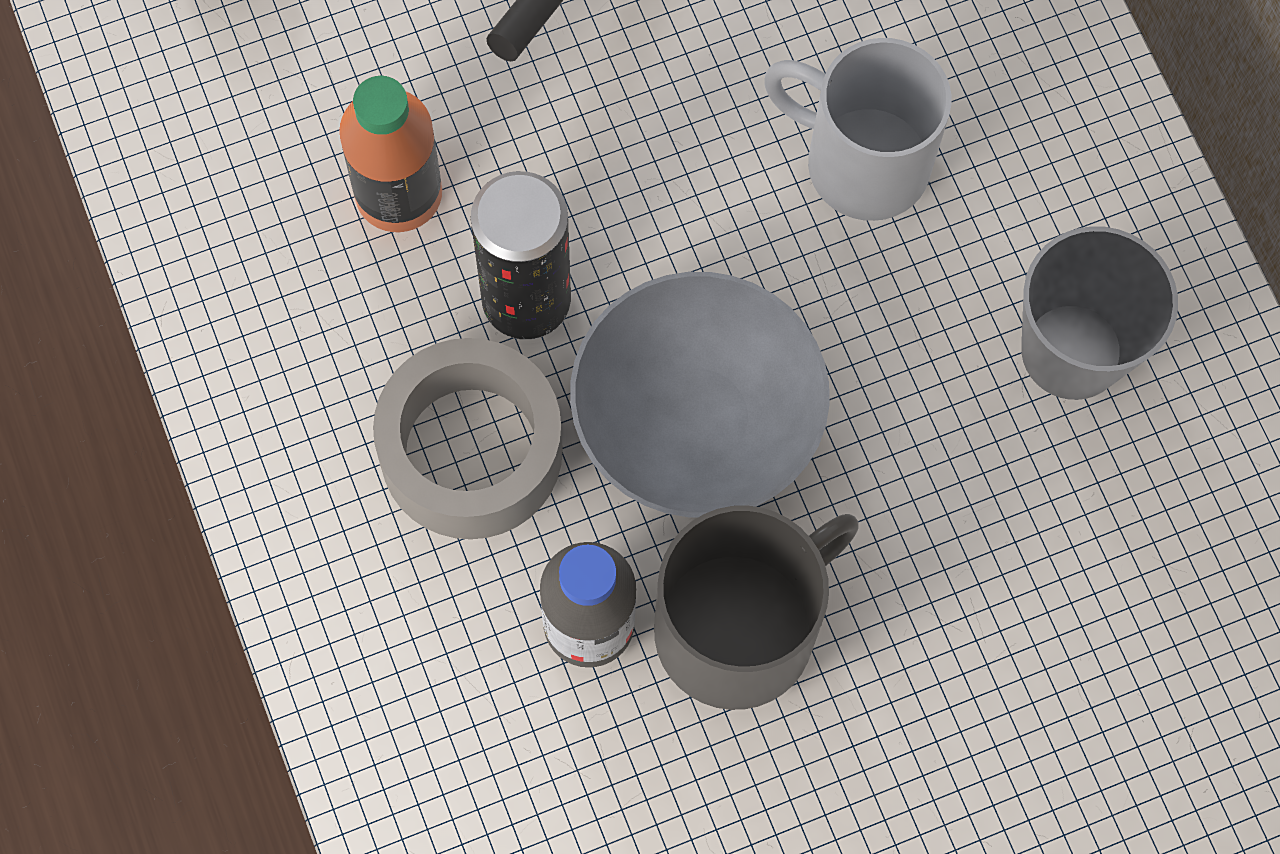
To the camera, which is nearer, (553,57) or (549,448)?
(549,448)

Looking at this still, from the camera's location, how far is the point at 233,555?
143.3 cm

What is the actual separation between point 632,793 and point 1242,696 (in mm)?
351

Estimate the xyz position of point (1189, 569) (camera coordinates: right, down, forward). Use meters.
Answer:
(0.317, 0.082, 1.438)

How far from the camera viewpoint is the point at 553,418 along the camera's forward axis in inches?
55.52

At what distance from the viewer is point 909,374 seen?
147.2 centimetres

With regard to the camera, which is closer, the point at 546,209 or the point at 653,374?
the point at 546,209

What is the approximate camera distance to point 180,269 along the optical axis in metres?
1.486

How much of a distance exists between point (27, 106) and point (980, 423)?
3.679 feet

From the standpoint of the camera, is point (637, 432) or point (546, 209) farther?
point (637, 432)

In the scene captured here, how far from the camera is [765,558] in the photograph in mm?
1421

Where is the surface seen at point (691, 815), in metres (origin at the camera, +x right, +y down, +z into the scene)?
(0.029, 0.217, 1.391)

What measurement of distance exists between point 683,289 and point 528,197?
0.430ft

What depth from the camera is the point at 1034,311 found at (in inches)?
57.44

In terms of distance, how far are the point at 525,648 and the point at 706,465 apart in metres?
0.150

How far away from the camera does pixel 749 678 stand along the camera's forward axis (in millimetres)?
1329

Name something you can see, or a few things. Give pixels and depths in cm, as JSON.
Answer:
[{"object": "can", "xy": [522, 254], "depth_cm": 134.9}]

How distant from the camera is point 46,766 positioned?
206.3 centimetres
